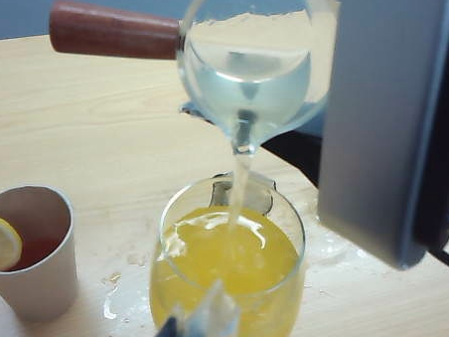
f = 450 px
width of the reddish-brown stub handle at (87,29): 17 millimeters.
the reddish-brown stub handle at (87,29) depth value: 162 millimeters.
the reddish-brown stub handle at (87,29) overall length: 45 millimeters.
